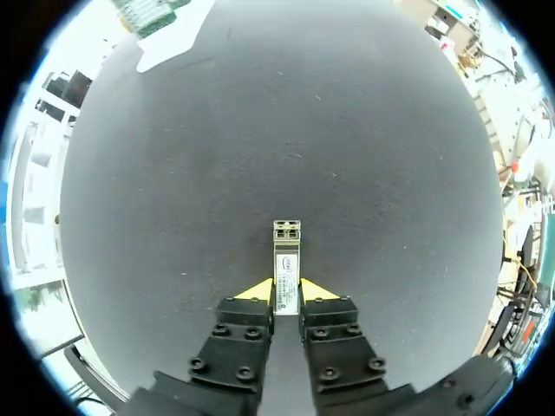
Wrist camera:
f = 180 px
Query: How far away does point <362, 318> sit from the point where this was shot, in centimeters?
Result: roughly 10.3 cm
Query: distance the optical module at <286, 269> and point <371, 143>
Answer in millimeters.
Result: roughly 101 mm
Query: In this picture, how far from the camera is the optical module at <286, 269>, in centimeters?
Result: roughly 10.0 cm
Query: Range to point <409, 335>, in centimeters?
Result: roughly 10.0 cm
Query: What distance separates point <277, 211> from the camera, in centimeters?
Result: roughly 10.9 cm
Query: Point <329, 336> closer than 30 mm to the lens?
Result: no
